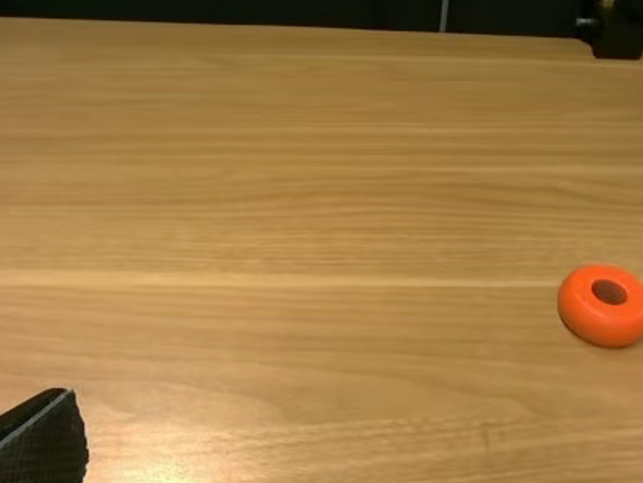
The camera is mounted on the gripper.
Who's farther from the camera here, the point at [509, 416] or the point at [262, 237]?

point at [262, 237]

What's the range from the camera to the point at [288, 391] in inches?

10.3

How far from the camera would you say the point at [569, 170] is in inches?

15.6

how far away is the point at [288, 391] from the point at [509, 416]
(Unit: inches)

3.6

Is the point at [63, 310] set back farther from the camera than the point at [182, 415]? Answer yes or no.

yes

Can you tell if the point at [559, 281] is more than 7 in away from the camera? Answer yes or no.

yes

